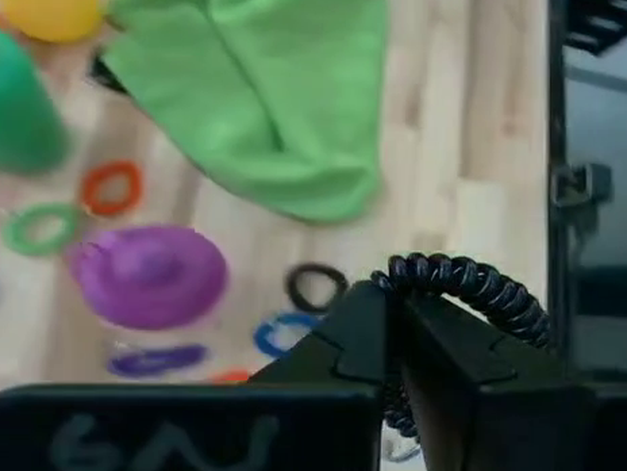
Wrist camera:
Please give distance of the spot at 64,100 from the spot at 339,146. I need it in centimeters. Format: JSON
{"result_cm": 26.7}
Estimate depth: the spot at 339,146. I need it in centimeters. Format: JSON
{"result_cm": 45.5}
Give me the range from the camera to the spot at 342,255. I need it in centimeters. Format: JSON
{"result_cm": 46.0}
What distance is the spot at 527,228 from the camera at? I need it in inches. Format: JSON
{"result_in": 20.7}
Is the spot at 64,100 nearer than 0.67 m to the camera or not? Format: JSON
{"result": true}
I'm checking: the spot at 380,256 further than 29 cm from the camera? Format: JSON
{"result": true}
